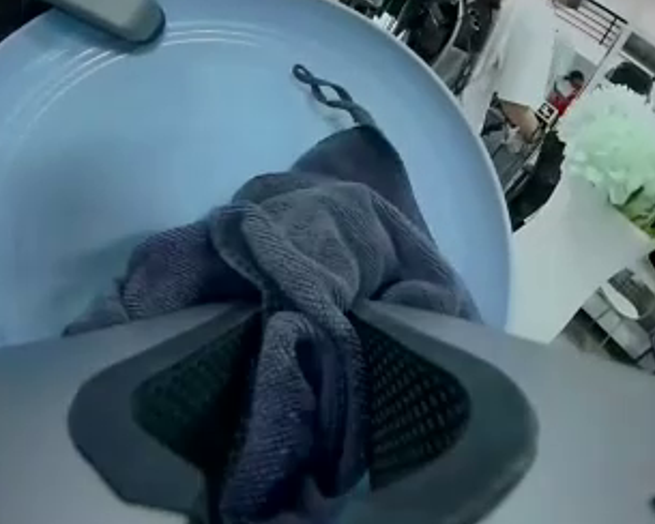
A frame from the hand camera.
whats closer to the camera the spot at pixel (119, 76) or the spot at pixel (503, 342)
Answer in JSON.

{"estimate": "spot at pixel (503, 342)"}

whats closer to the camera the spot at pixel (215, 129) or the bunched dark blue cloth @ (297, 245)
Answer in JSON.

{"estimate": "bunched dark blue cloth @ (297, 245)"}

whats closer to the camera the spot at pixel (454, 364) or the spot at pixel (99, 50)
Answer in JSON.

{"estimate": "spot at pixel (454, 364)"}

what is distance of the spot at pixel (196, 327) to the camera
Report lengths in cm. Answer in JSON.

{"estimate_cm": 9.0}

